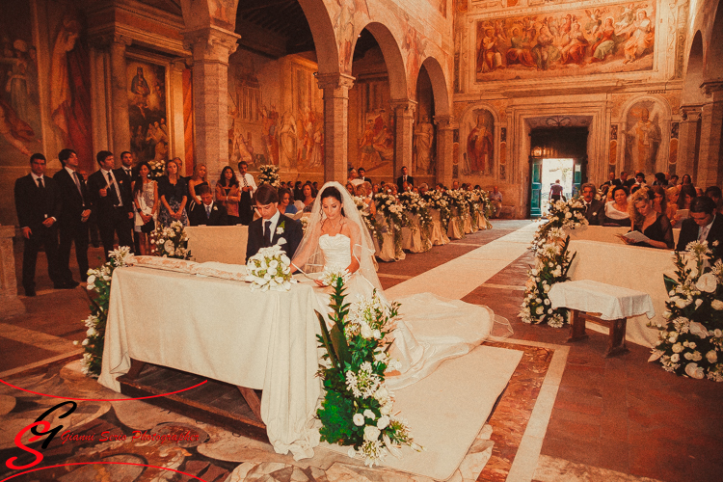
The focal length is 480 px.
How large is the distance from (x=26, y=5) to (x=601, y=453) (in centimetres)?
1410

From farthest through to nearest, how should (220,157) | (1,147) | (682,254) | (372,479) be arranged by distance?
(1,147)
(220,157)
(682,254)
(372,479)

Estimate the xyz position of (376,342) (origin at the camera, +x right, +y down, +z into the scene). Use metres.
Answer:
(0.09, 0.61, 2.88)

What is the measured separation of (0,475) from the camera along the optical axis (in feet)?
8.84

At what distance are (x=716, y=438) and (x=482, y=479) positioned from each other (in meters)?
1.66

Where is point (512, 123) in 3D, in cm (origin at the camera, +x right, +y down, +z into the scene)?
(659, -512, 2088)

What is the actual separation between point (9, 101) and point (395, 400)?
11811 mm

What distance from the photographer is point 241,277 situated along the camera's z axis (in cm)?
321

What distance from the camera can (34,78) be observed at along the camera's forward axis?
11.3 metres

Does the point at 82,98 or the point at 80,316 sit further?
the point at 82,98

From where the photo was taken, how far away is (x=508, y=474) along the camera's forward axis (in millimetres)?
2725

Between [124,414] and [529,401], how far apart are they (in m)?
2.98

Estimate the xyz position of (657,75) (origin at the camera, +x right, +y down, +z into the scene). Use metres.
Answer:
(11.41, -6.36, 18.39)

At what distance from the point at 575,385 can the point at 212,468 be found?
113 inches

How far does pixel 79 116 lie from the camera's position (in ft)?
40.7

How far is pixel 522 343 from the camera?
4.95 metres

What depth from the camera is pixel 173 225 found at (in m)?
5.70

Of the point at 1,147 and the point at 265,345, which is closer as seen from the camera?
the point at 265,345

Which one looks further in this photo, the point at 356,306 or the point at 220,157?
the point at 220,157

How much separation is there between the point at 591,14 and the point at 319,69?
13.2m

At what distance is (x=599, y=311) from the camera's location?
459cm

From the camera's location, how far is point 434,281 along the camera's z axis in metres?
8.02

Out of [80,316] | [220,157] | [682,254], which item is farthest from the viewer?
[220,157]
